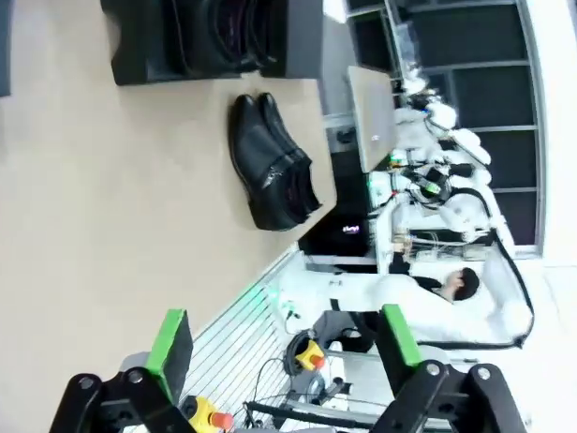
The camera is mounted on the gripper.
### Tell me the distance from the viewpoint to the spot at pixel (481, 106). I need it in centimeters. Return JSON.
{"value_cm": 396.2}

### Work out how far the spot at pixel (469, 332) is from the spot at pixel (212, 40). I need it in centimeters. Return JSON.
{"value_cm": 81.9}

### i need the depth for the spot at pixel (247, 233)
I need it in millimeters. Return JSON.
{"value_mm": 651}

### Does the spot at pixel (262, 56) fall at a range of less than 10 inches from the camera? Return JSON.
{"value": false}

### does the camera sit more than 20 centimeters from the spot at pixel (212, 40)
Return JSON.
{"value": true}

